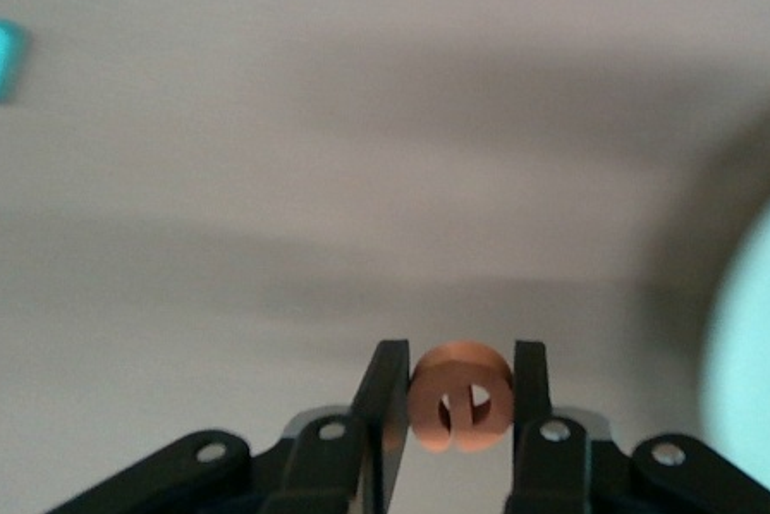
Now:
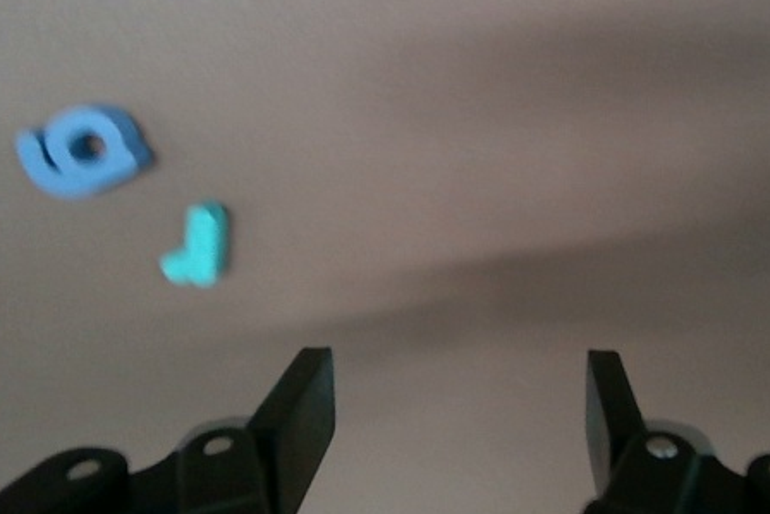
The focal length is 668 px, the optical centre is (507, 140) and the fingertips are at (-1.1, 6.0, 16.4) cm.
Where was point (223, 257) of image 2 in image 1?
[6, 85]
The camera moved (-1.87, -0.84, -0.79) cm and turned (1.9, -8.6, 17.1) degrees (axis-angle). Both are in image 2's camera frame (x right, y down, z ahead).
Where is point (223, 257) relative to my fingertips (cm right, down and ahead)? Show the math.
Match in image 1: (6, 85)
Lens distortion: small
Corrected for the turn = (6, 85) rotated by (-1.9, 8.6, -17.1) degrees = (154, 233)
Parallax in x = 154 - 223 = -69 px
Pixels from centre = 154 - 507 = -353 px
Depth = (focal length · move right - pixels from centre · move ahead) / parallax = (668 · (-1.87) - (-353) · (-0.79)) / (-69) = (-1249.16 - 278.87) / (-69) = -1528.03 / (-69) = 22.1 cm
Right of the camera = (x - centre x) · depth / focal length = (223 - 507) · 22.1 / 668 = -9.4 cm
Down from the camera = (y - centre y) · depth / focal length = (257 - 140) · 22.1 / 668 = 3.9 cm
From the fingertips = (right, down, depth) - fingertips = (-9.4, 3.9, 22.1) - (-1.1, 6.0, 16.4) = (-8.3, -2.1, 5.7) cm
Would closing now pinch that exact spot? no
